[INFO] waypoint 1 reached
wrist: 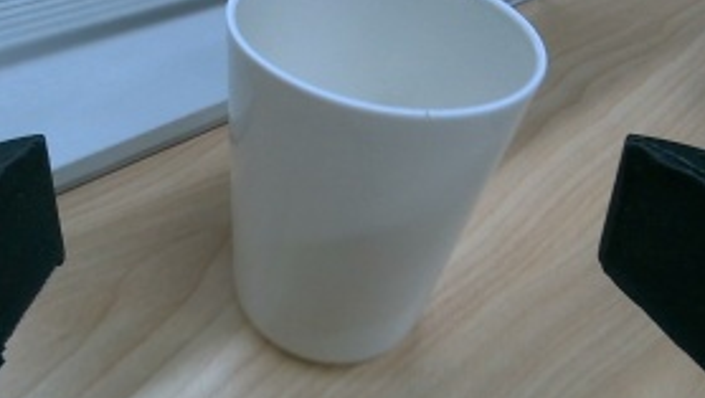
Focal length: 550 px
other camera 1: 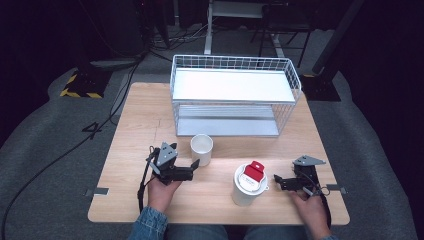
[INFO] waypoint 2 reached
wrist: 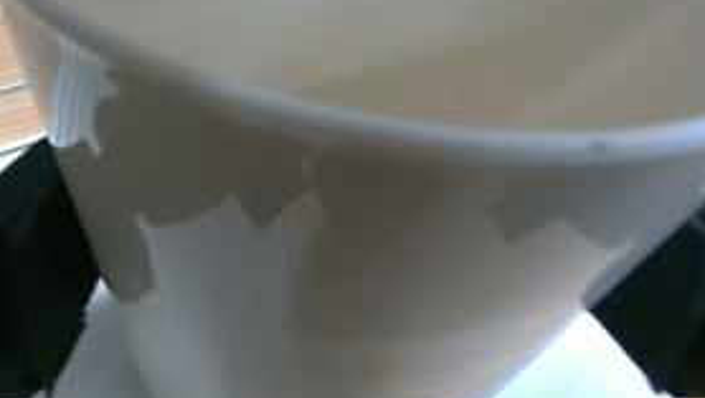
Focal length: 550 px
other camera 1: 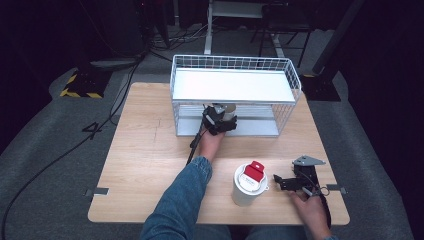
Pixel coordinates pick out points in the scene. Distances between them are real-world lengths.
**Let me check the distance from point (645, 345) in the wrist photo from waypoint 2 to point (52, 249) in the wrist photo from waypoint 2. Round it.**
About 9 cm apart.

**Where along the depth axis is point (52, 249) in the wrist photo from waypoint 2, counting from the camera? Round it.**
It's roughly 7 cm from the lens.

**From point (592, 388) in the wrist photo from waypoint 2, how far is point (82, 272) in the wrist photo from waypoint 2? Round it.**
~12 cm

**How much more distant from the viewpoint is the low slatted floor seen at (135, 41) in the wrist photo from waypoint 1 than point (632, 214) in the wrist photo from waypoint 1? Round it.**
Close to 17 cm.

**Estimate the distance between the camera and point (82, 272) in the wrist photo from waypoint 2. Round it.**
About 8 cm.

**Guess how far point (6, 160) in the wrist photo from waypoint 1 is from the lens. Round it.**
Its depth is about 7 cm.

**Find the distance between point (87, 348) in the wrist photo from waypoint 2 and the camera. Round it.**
Around 12 cm.

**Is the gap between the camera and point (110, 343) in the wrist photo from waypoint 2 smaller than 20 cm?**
Yep

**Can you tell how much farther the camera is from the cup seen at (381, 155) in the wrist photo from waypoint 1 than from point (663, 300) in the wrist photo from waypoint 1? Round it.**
About 3 cm.

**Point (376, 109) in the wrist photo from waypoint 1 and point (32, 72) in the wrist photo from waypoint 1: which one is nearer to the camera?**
Point (376, 109) in the wrist photo from waypoint 1 is closest.

